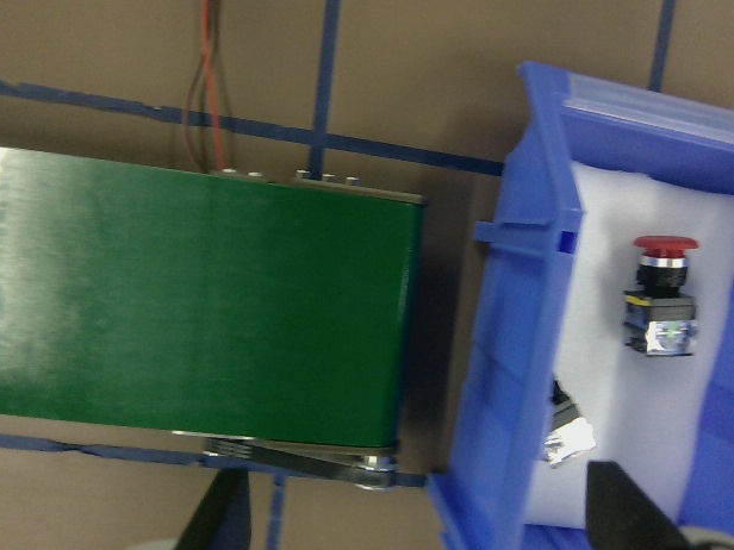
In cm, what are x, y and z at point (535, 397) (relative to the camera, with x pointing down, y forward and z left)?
(6.2, 28.2, -8.6)

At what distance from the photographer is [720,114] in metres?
0.366

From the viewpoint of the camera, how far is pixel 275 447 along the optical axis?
332 millimetres

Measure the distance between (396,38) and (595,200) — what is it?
0.178m

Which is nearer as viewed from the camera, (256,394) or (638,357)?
(256,394)

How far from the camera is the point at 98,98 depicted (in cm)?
36.0

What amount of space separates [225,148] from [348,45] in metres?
0.107

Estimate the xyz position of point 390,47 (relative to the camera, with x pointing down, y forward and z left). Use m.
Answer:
(-0.154, 0.375, -0.016)

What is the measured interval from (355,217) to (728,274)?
0.947 ft

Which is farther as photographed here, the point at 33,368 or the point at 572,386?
the point at 572,386

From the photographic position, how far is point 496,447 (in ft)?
1.063

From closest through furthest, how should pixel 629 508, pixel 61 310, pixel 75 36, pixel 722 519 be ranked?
pixel 629 508
pixel 61 310
pixel 75 36
pixel 722 519

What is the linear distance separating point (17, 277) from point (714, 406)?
468mm

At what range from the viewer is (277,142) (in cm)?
37.5

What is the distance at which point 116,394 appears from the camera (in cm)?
31.4

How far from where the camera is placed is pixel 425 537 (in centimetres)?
42.3

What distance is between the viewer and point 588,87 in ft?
1.144

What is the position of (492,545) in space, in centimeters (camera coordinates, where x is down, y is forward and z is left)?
(14.5, 29.6, -6.7)

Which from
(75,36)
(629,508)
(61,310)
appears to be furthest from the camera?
(75,36)

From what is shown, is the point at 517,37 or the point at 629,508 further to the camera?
the point at 517,37

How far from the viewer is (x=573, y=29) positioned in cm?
38.5

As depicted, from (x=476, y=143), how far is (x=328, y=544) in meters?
0.315

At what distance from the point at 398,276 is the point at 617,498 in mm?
211
